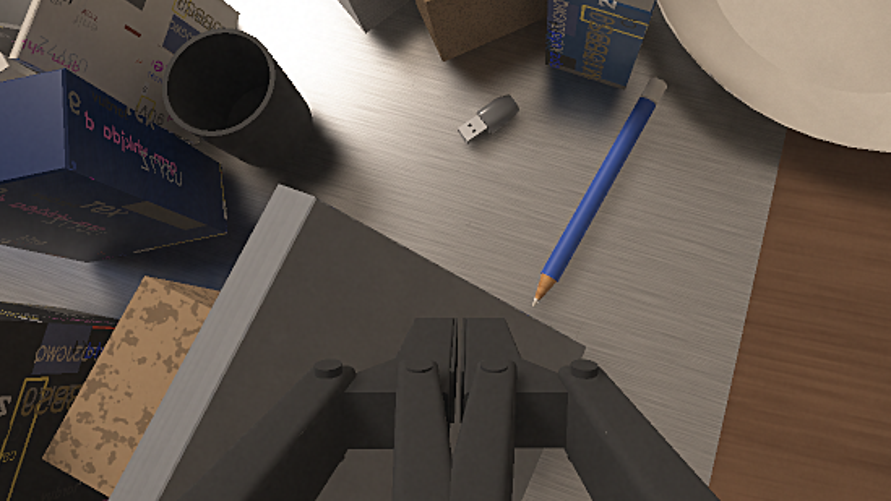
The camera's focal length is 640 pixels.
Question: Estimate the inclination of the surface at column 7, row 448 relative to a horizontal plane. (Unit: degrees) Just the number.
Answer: 90

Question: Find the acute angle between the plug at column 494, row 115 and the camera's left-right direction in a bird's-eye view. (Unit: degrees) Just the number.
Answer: 34

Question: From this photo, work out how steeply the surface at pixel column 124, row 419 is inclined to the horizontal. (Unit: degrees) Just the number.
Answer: 0

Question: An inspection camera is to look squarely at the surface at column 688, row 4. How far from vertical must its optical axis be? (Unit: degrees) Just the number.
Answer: 28

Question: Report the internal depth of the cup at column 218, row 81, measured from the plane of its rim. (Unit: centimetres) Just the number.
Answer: 4.9

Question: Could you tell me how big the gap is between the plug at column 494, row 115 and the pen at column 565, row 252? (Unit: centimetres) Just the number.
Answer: 4.7

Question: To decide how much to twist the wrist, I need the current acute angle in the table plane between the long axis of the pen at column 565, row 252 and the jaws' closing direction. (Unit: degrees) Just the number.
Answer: 60

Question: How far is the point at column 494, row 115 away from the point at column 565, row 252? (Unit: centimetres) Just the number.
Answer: 7.2

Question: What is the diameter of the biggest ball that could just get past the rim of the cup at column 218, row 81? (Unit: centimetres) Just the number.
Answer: 4.4

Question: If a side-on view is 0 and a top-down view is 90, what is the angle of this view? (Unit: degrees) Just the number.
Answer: 78

